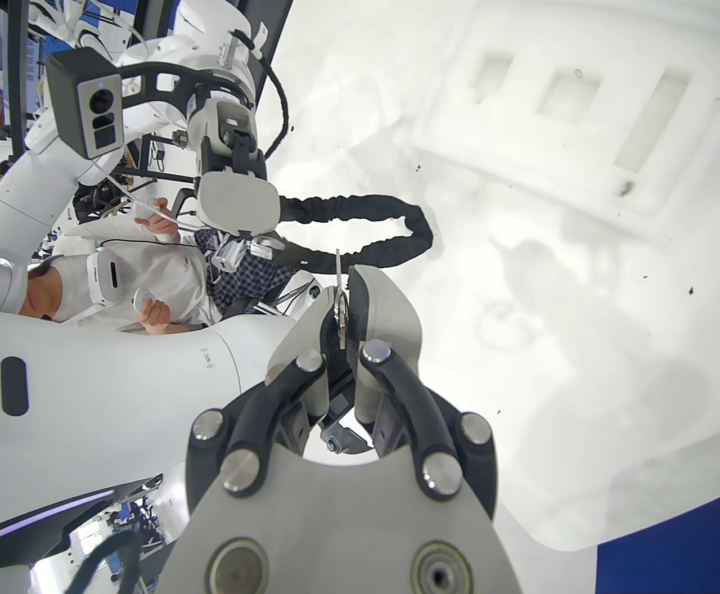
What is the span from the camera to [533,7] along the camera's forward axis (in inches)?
10.70

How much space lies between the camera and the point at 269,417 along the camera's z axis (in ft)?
0.214

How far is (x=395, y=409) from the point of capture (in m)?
0.071

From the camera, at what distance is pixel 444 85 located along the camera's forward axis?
0.342m

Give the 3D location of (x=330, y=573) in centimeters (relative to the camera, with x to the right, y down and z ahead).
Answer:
(-0.4, 5.1, 4.3)

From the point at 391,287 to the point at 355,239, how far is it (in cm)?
40.5

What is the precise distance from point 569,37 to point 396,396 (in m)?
0.414

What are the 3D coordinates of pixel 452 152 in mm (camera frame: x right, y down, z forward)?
(130, -171, 342)

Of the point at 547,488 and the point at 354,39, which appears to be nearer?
the point at 547,488

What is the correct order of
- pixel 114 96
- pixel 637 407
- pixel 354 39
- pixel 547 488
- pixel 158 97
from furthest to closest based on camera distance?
pixel 354 39 > pixel 547 488 > pixel 637 407 > pixel 158 97 > pixel 114 96

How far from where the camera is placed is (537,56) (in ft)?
0.912

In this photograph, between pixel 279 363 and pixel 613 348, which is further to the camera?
pixel 613 348

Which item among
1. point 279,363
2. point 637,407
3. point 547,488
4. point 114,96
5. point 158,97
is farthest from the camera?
point 547,488

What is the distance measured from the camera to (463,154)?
0.335 metres

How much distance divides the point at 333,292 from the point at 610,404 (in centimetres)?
38.7

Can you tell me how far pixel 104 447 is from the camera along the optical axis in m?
0.300

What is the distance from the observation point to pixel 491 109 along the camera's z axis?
314 mm

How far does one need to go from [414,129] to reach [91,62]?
0.340 metres

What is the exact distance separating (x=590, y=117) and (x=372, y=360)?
35.9 centimetres

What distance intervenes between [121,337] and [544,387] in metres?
0.601

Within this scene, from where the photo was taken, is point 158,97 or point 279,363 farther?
point 158,97

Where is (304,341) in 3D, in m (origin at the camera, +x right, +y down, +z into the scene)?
(-0.017, 0.021, 0.097)

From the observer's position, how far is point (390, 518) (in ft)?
0.166
